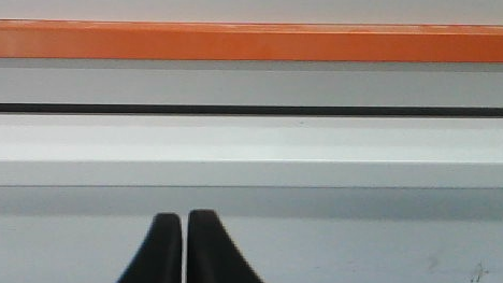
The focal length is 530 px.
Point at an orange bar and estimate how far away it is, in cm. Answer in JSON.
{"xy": [198, 41], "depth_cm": 36.1}
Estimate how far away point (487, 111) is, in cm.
40.4
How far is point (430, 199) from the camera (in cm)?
37.1
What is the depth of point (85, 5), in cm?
36.9
